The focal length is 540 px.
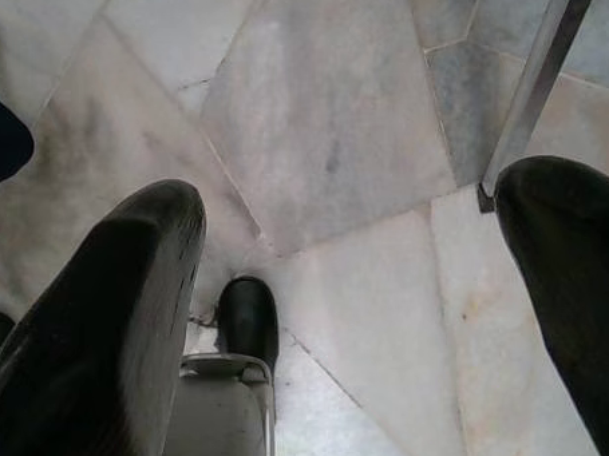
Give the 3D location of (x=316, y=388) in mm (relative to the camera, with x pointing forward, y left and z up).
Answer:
(649, -15, -186)

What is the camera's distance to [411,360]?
65.6cm

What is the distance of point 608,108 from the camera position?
2.134ft

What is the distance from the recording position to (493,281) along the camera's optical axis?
25.96 inches

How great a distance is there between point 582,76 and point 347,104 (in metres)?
0.277

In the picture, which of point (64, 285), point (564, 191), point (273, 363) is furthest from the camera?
point (273, 363)

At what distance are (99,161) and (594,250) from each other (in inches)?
24.65

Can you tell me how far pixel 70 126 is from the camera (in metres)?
0.625

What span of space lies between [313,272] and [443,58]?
0.294 metres

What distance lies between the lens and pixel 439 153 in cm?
64.4

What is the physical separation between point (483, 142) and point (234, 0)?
1.108ft

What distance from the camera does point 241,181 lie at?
637mm

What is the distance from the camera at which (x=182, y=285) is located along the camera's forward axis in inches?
3.41

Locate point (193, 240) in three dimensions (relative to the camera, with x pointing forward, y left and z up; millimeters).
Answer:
(94, 19, -2)

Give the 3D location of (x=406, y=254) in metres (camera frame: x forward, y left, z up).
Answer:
(0.650, -0.120, -0.030)

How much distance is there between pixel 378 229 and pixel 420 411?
0.707 ft

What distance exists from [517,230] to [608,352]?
0.026 meters

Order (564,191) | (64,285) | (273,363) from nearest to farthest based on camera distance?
(64,285)
(564,191)
(273,363)

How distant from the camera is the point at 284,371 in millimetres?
647

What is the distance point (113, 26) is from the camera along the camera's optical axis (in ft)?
2.040

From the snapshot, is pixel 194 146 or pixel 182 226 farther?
pixel 194 146

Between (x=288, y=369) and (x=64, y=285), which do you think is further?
(x=288, y=369)

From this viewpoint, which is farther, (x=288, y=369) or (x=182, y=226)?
(x=288, y=369)
